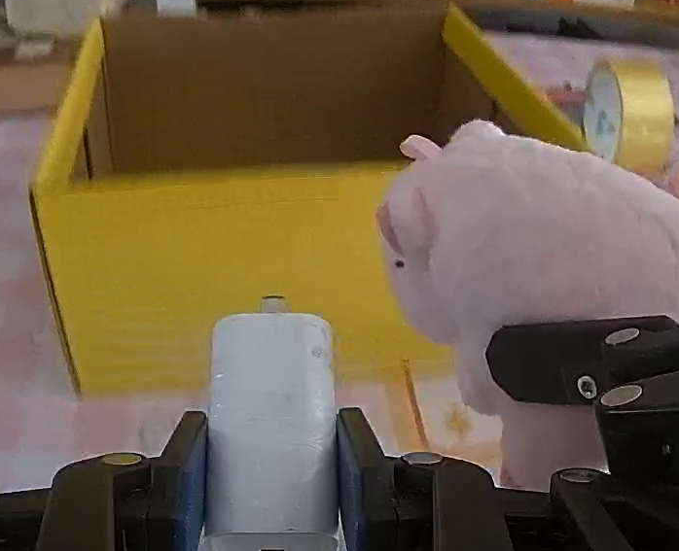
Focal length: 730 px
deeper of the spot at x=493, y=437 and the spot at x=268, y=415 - the spot at x=493, y=437
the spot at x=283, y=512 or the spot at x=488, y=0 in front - the spot at x=283, y=512
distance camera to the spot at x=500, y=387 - 0.170 metres
